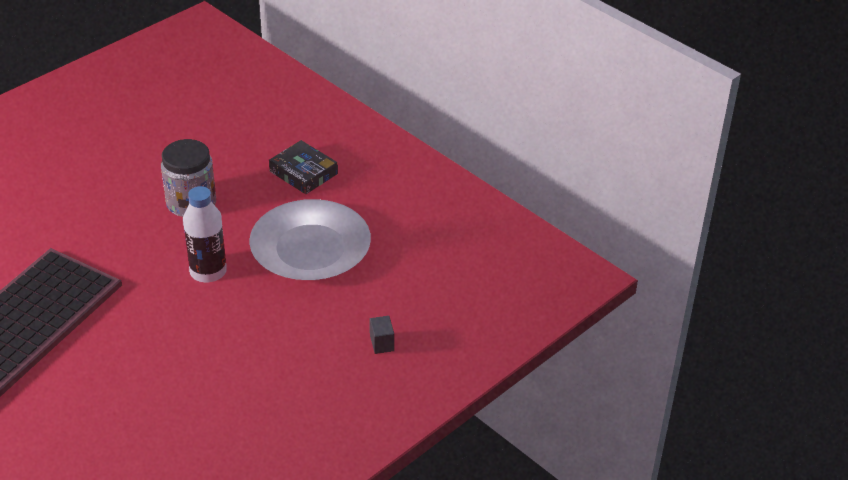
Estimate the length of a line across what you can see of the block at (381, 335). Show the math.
Actual size ≈ 4.7 cm
Endpoints: (379, 317), (384, 352)
Apparent size = √((384 − 379)² + (352 − 317)²) = 35 px
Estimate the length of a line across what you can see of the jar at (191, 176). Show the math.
Actual size ≈ 7.2 cm
Endpoints: (163, 180), (213, 173)
Apparent size = √((213 − 163)² + (180 − 173)²) = 50 px
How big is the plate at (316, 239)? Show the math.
Actual size ≈ 17.4 cm
Endpoints: (250, 239), (370, 239)
Apparent size = 370 − 250 = 120 px
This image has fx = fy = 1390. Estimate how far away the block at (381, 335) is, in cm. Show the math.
Depth = focal length × actual size / apparent size = 1390 × 4.7 / 35 = 186.7 cm
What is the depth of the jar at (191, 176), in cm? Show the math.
Depth = focal length × actual size / apparent size = 1390 × 7.2 / 50 = 200.2 cm
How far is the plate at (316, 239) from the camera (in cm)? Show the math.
Depth = focal length × actual size / apparent size = 1390 × 17.4 / 120 = 201.5 cm
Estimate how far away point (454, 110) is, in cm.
234.9
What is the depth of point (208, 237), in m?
1.918
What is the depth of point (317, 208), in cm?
207.4
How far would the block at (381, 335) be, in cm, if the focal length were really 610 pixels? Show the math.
Depth = focal length × actual size / apparent size = 610 × 4.7 / 35 = 81.9 cm
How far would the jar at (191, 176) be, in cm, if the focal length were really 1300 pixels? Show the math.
Depth = focal length × actual size / apparent size = 1300 × 7.2 / 50 = 187.2 cm
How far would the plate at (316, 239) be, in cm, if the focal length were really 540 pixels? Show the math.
Depth = focal length × actual size / apparent size = 540 × 17.4 / 120 = 78.3 cm
